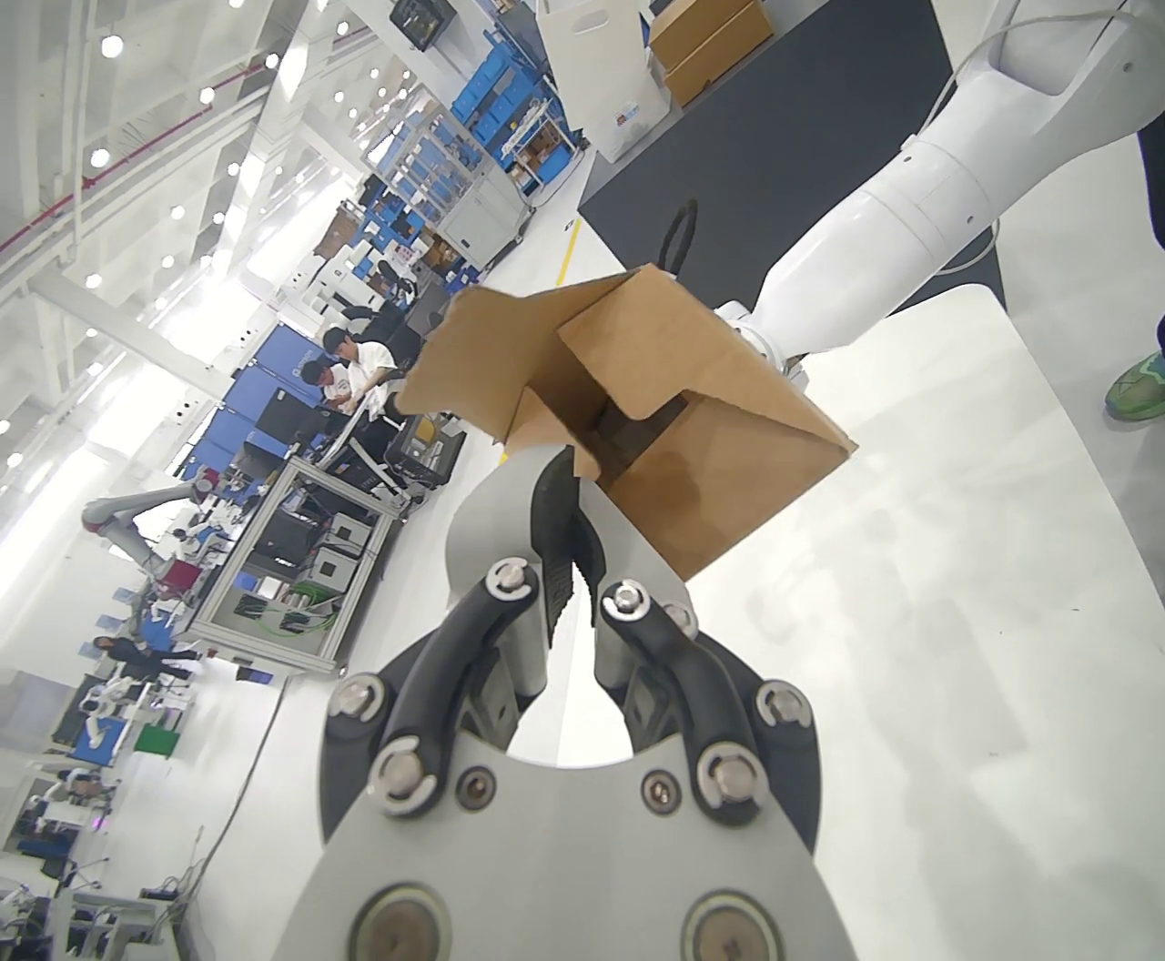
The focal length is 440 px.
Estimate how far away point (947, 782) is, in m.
0.312
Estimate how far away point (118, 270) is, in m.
5.656
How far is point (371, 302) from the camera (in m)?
4.370
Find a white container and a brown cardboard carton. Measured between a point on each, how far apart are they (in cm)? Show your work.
White container: pixel (592, 41), depth: about 83.1 cm
Brown cardboard carton: pixel (750, 28), depth: about 75.6 cm
Difference across the image: about 29.8 cm
Depth difference = 83.1 - 75.6 = 7.5 cm
Straight-line distance = sqrt(difference across the image^2 + depth difference^2) = sqrt(29.8^2 + 7.5^2) = 30.7 cm
